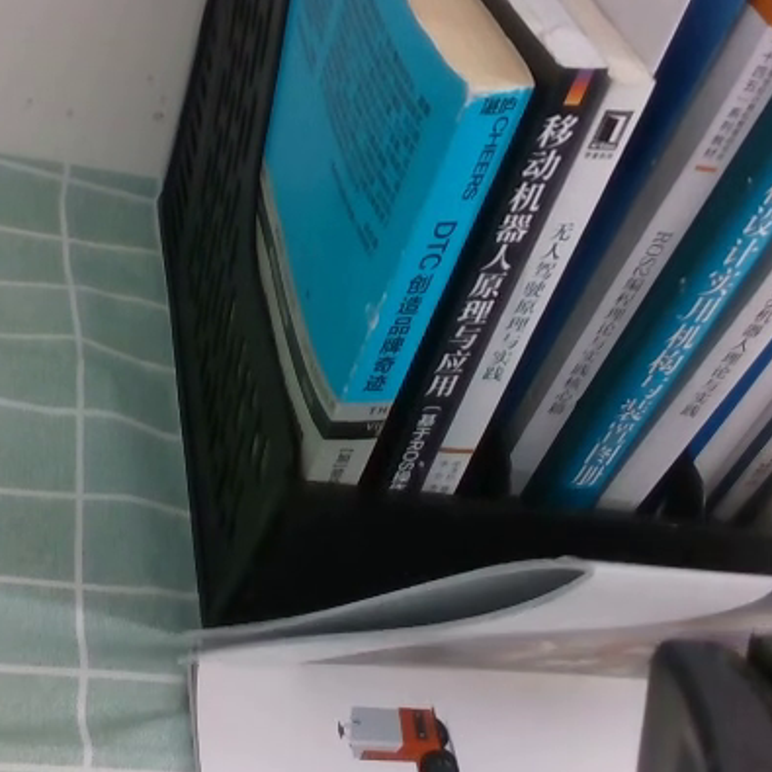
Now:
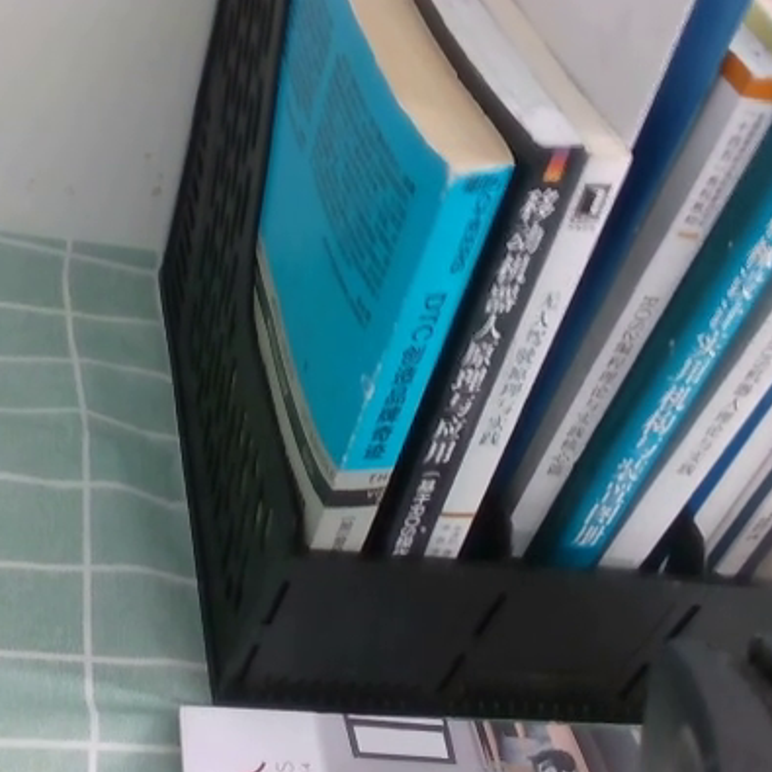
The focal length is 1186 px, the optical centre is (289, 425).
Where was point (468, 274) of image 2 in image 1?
[480, 202]
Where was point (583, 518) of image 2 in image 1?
[583, 458]
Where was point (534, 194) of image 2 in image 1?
[553, 120]
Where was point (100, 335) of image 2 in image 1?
[97, 262]
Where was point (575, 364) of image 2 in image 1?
[583, 301]
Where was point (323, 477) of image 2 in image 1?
[322, 408]
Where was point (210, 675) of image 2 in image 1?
[201, 605]
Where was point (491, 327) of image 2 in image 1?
[501, 257]
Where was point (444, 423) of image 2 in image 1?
[448, 356]
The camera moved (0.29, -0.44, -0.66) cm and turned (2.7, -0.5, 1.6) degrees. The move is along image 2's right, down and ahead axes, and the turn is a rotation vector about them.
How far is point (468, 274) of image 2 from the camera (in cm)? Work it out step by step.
Same point in image 1: (480, 202)
Lens distortion: small
With the camera's turn undone = (480, 202) rotated by (-2.7, 0.5, -1.6) degrees = (484, 254)
Shift in y = 254 - 274 = -20 px
Pixels from centre = 254 - 425 = -171 px
Depth = (focal length * move down - pixels from centre * move ahead) / shift = (1186 * (-0.44) - (-171) * (-0.66)) / (-20) = (-521.84 - 112.86) / (-20) = -634.7 / (-20) = 31.7 cm
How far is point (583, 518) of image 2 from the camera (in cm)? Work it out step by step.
Same point in image 1: (583, 458)
Lens distortion: small
With the camera's turn undone = (583, 458) rotated by (-2.7, 0.5, -1.6) degrees = (596, 506)
Shift in x = 596 - 583 = 13 px
Pixels from centre = 596 - 289 = 307 px
Depth = (focal length * move right - pixels from centre * move ahead) / shift = (1186 * 0.29 - 307 * (-0.66)) / 13 = (343.94 - (-202.62)) / 13 = 546.56 / 13 = 42.0 cm
